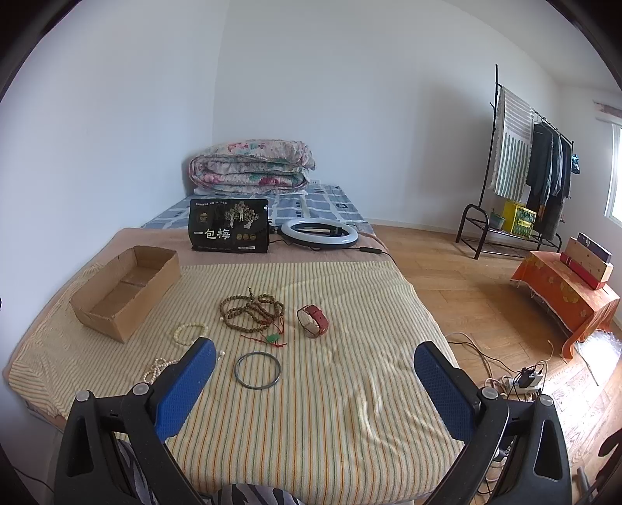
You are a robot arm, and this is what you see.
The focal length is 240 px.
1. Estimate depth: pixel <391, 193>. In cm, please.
185.8 centimeters
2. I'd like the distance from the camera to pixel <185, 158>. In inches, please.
46.9 inches
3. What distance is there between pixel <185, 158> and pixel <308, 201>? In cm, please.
81.6 centimeters
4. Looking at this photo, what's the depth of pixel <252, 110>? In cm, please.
146.5 centimeters
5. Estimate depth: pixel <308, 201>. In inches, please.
49.2 inches
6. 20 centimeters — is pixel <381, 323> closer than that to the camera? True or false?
false
